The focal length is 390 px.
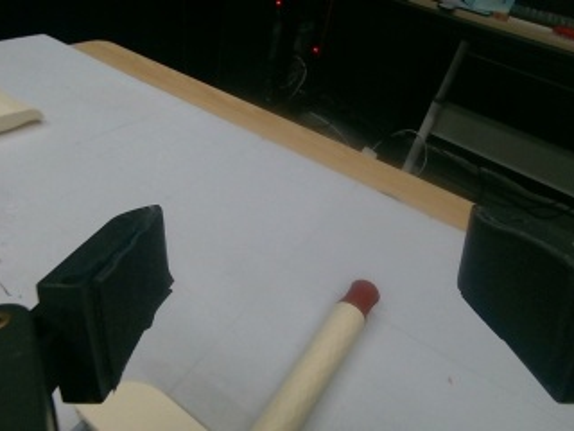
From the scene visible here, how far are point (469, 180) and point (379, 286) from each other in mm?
1606

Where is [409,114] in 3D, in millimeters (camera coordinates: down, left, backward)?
(-430, -521, -1658)

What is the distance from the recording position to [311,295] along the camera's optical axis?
0.28 metres

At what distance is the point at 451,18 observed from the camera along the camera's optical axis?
0.96m

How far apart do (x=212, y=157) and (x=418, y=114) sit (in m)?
1.43

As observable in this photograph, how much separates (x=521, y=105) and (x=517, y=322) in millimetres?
1592

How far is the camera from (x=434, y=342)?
0.27 m

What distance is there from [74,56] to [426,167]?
4.994ft

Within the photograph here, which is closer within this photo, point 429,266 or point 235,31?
point 429,266

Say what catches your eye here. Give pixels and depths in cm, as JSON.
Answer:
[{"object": "brush handle", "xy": [325, 351], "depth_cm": 23.3}]

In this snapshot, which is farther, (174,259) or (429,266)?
(429,266)

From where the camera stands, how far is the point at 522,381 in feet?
0.86

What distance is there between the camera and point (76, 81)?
469 millimetres

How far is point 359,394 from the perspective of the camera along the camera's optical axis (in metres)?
0.23

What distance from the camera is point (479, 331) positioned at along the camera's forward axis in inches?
11.34

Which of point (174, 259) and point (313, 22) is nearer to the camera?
point (174, 259)

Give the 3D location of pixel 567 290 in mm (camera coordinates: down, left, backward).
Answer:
(13, -49, -68)

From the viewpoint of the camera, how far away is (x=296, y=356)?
24.4 centimetres
